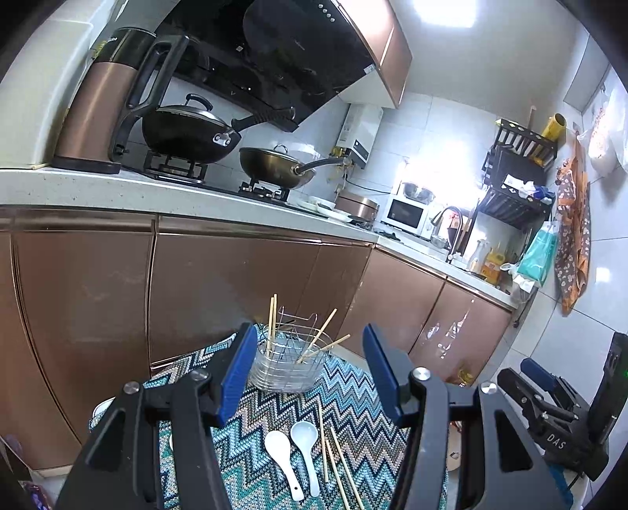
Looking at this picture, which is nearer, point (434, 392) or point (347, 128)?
point (434, 392)

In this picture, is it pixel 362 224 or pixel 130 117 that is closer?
pixel 130 117

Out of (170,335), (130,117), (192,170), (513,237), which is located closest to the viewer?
(130,117)

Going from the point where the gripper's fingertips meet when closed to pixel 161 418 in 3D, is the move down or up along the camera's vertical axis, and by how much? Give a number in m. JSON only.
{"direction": "down", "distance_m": 0.023}

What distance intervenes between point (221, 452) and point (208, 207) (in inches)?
16.34

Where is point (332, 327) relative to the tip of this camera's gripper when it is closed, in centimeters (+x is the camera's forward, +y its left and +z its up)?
(119.1, -12.5, -32.0)

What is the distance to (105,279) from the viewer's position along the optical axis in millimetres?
281

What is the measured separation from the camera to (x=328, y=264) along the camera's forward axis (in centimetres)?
92.6

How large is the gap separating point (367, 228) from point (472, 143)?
3.771 ft

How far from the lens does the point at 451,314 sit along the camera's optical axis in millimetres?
1096

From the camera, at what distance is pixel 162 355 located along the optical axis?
0.433 meters

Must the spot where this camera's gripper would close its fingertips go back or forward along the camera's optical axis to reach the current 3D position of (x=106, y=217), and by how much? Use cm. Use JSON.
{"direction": "forward", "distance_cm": 12.2}

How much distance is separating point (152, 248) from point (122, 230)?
0.220ft

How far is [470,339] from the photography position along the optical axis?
1.035m

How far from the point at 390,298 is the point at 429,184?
3.244ft

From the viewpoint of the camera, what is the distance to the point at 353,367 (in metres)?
0.625

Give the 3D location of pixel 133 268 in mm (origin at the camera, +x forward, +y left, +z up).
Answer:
(323, 293, -7)

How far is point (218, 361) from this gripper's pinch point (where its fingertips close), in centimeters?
5.6

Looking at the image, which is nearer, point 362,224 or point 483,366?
point 483,366

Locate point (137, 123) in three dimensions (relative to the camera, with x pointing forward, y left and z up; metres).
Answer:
(0.563, 0.595, 0.485)

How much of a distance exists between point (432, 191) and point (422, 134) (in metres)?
0.503

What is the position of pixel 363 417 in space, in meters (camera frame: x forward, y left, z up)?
(0.443, -0.116, -0.335)

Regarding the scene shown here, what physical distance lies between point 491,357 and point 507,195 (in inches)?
33.73

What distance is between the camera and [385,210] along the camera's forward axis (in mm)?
1792

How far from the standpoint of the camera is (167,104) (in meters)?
0.630

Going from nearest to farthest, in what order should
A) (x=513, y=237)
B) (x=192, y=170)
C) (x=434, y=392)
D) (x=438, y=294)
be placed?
(x=434, y=392), (x=192, y=170), (x=438, y=294), (x=513, y=237)

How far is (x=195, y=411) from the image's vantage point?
0.061 meters
